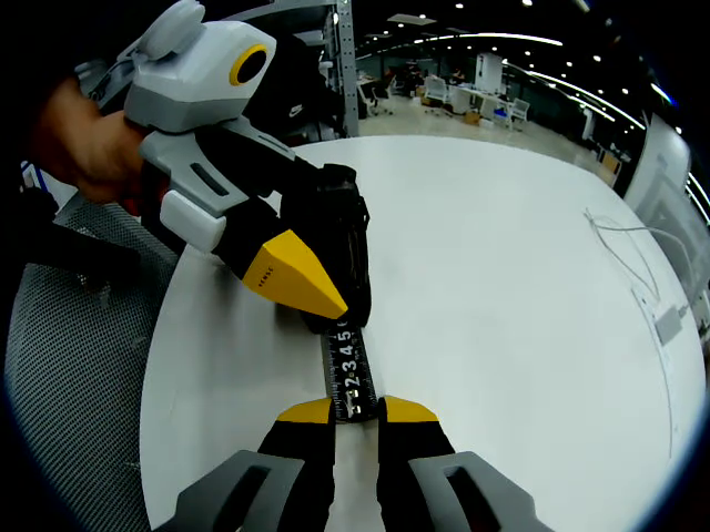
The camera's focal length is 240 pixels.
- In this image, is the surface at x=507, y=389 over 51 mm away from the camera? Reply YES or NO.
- YES
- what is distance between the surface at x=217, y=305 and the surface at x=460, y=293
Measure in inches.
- 7.3 in
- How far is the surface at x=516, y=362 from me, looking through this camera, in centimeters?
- 12.2 cm
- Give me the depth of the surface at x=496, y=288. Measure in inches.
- 6.2 in
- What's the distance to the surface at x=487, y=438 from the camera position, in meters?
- 0.097 m
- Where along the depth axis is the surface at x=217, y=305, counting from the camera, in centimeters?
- 16.4 cm
